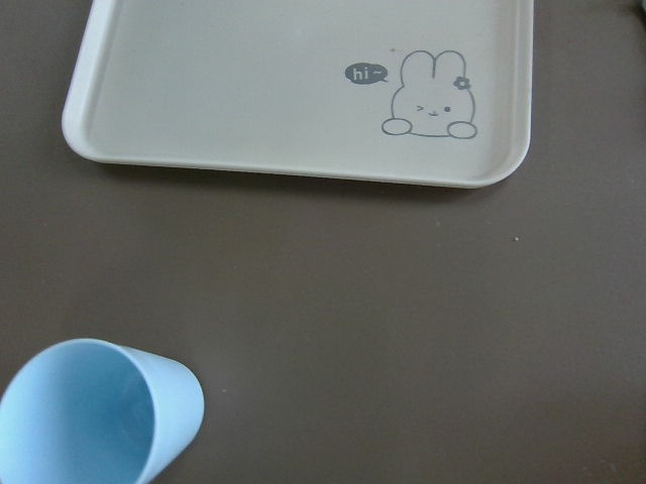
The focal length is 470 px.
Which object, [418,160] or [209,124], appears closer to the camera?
[418,160]

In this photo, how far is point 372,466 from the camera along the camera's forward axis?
10.23 inches

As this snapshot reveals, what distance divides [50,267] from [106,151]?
86 mm

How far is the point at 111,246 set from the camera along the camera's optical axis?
0.307 metres

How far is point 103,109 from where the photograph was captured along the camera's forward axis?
13.01 inches

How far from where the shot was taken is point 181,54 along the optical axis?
33.4 centimetres

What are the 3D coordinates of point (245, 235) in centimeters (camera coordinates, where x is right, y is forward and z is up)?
(-5.0, 29.9, 0.3)

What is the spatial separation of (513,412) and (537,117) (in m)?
0.181

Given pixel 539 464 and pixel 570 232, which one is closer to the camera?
pixel 539 464

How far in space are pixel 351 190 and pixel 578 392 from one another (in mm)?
175

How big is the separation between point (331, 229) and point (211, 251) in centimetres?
7.8

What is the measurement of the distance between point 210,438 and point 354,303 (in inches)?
4.54

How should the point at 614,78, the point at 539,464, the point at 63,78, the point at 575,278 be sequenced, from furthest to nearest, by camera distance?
the point at 63,78, the point at 614,78, the point at 575,278, the point at 539,464

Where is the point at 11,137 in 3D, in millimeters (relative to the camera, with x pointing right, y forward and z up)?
(-225, 335, 74)

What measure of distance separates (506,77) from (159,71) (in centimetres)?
23.8

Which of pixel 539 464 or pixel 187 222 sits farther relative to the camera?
pixel 187 222

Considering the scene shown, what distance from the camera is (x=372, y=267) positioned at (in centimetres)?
28.6

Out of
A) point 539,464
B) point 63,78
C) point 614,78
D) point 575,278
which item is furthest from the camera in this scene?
point 63,78

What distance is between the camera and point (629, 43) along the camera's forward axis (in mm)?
301

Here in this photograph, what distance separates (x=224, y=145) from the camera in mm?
314

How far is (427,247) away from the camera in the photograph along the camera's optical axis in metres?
0.285

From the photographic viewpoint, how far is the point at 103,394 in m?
0.260

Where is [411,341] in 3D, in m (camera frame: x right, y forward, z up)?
(0.051, 0.273, -0.059)
